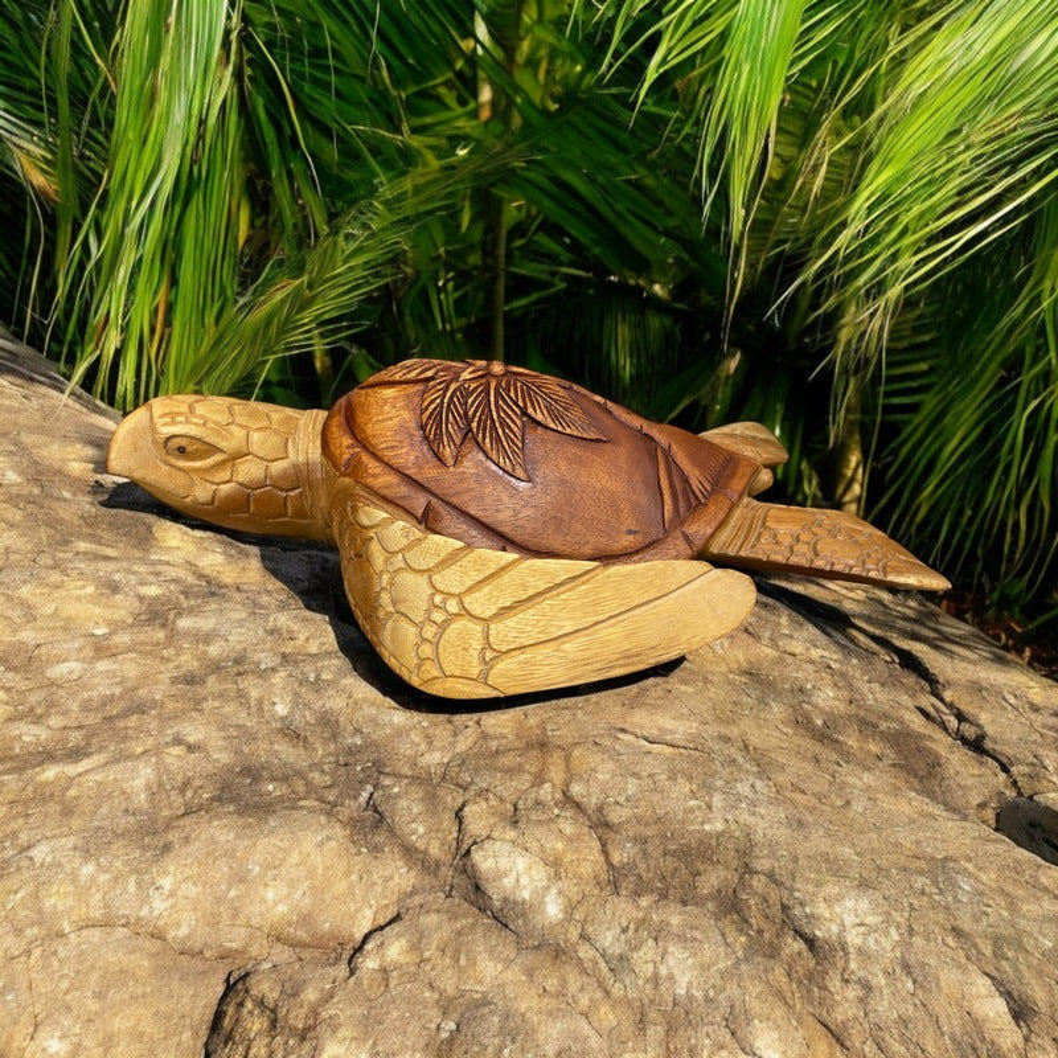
Say how far the turtle head at [226, 463] is from the sea turtle sculpture at [505, 519]. Measure in mm. -> ~140 millimetres
Say how far the turtle front flipper at [517, 606] is from the turtle shell at [529, 463]. Measure in mm. -> ~72 millimetres
Say how far point [1021, 902] is from point [651, 530]. Measure in mm. -> ~222 millimetres
Say how far point [487, 98] is from point [5, 48]. Measure in mm. -> ~286 millimetres
From where this photo was taken, how far away is the sea turtle sculpture? Measure in mm. -> ~663 millimetres
